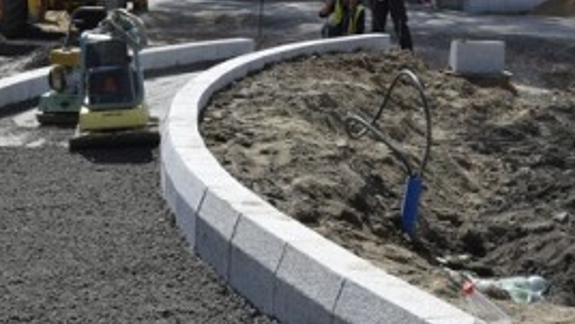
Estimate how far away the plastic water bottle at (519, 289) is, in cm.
749.4
